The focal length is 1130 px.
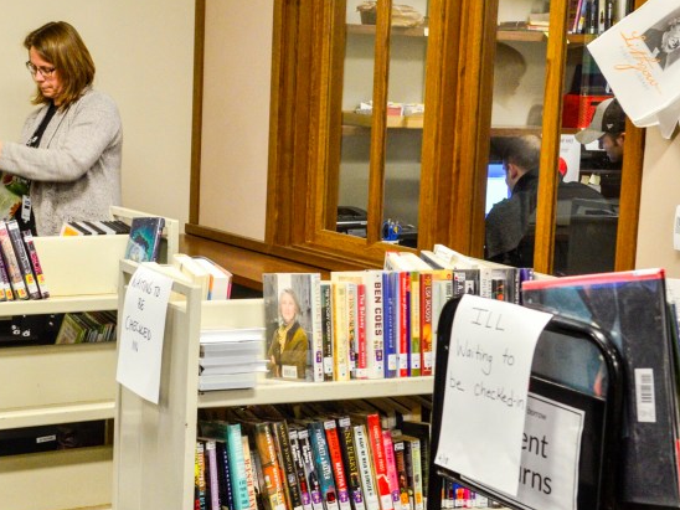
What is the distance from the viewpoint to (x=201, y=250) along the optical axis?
15.0ft

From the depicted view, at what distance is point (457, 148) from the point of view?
359 centimetres

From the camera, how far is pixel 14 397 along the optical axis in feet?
10.0

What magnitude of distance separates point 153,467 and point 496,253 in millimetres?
1392

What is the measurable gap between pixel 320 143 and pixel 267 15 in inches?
24.7

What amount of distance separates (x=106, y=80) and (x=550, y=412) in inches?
136

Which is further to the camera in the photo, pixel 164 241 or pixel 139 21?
pixel 139 21

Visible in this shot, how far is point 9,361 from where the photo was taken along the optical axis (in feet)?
9.99

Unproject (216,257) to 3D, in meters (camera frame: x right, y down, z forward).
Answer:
(-0.48, 0.01, 4.41)

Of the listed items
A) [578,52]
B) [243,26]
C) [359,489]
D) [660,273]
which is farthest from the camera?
[243,26]

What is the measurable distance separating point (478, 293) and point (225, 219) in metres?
2.33

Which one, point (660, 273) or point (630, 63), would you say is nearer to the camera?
point (660, 273)

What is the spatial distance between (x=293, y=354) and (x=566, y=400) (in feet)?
3.00

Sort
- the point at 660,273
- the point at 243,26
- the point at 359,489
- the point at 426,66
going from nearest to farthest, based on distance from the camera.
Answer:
the point at 660,273 → the point at 359,489 → the point at 426,66 → the point at 243,26

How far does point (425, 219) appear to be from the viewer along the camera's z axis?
3651 mm

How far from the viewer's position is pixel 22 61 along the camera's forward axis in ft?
14.9

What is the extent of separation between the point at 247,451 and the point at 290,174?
2.05 m

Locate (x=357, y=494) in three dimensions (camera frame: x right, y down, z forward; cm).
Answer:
(4, 54, 256)

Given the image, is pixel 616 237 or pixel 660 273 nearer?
pixel 660 273

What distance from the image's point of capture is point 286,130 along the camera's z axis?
4359 mm

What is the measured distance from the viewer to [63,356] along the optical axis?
313 centimetres

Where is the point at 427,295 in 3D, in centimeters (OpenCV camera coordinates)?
(20, 9, 257)

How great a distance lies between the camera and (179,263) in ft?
8.61
